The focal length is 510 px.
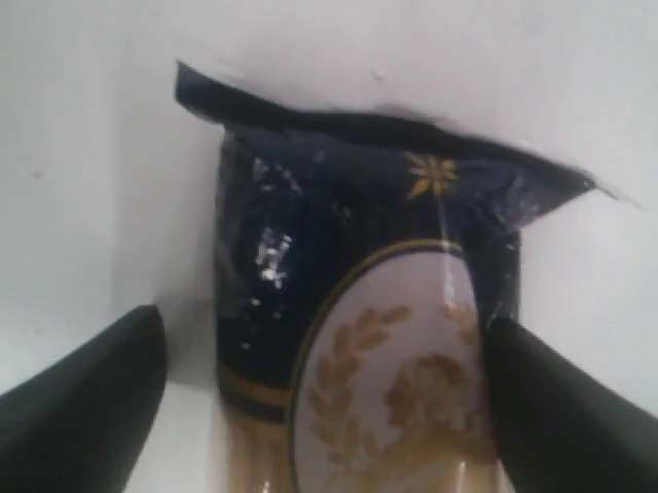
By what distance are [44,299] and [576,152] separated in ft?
0.457

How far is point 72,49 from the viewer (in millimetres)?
114

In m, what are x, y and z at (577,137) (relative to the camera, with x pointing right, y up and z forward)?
(0.068, 0.023, 0.139)

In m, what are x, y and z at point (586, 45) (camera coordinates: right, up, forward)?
(0.070, 0.048, 0.138)

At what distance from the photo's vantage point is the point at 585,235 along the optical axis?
0.142m

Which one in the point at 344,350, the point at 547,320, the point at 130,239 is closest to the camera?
the point at 344,350

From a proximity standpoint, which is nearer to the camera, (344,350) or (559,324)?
(344,350)

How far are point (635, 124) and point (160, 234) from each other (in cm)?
13.1

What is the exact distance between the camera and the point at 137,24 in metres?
0.116

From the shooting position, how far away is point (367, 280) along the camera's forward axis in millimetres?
99

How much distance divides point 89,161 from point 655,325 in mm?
160

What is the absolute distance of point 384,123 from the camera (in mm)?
124

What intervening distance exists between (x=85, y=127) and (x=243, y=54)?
4.0cm

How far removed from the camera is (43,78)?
0.113 m

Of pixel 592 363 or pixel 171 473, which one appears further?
pixel 592 363

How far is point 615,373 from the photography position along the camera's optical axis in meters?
0.148

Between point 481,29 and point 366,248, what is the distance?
0.071 meters

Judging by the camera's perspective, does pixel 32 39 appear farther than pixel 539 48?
No

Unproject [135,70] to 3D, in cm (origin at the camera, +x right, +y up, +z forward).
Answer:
(-4.4, 3.5, 11.7)

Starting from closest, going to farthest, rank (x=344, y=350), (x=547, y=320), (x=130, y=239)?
1. (x=344, y=350)
2. (x=130, y=239)
3. (x=547, y=320)

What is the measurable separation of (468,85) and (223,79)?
0.062 m

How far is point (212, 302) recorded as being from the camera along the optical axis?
0.405 ft

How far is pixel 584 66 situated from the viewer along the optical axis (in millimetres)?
138
